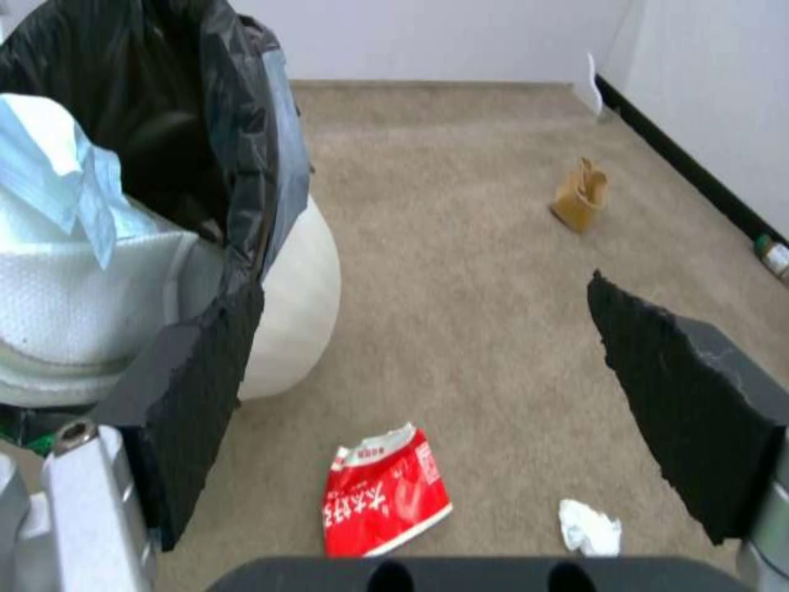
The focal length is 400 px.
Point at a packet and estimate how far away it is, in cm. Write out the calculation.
Location: (383, 492)
Opposite edges: (322, 514), (439, 472)
Size in pixels = √((439 - 322)² + (514 - 472)²) = 124 px
True size ≈ 15.2 cm
Depth = focal length · true size / size in pixels = 400 · 15.2 / 124 = 49.0 cm
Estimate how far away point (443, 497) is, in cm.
50.2
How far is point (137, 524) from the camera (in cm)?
7.2
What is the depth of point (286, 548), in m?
0.446
